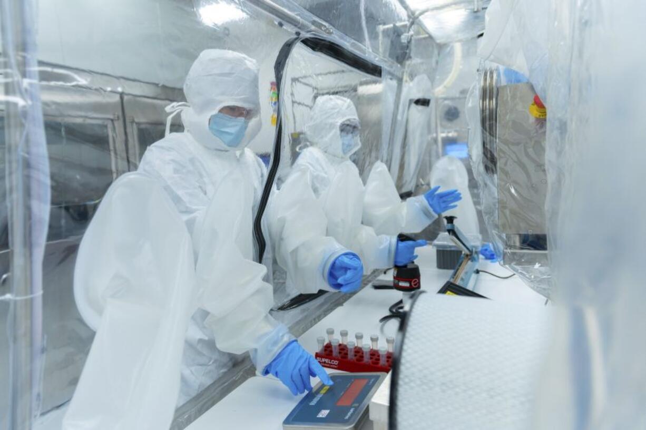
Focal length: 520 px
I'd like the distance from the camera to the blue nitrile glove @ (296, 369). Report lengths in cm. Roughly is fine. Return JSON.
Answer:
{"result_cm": 138}
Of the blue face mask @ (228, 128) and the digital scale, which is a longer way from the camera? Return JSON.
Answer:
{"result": "blue face mask"}
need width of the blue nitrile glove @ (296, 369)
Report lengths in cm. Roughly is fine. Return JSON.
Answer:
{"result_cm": 12}
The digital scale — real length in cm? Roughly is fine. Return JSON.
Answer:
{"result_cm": 28}
